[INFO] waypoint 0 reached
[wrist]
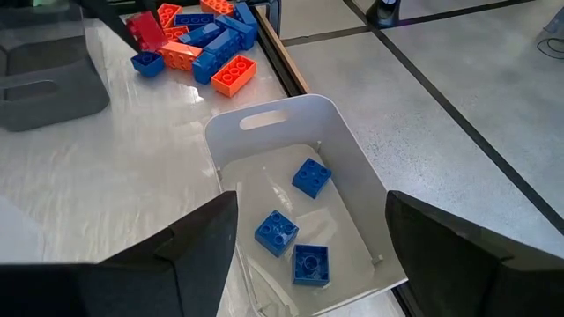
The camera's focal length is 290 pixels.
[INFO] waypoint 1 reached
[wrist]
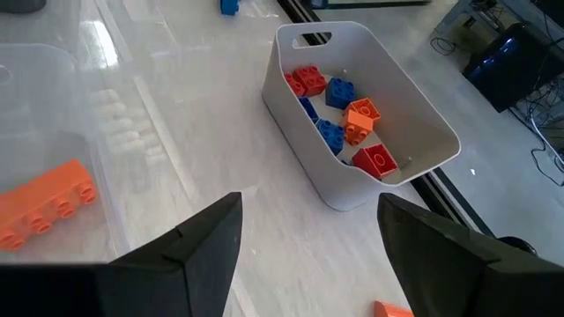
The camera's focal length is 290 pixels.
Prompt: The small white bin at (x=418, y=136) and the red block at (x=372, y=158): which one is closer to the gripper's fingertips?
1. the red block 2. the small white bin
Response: 1

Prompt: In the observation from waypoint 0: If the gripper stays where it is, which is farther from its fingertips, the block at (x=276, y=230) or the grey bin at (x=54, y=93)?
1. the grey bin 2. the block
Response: 1

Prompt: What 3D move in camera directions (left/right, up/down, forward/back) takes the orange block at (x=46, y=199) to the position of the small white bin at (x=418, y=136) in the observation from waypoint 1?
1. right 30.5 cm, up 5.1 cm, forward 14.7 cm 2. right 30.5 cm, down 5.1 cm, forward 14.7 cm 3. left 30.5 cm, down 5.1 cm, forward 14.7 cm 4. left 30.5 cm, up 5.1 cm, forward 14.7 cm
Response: 1

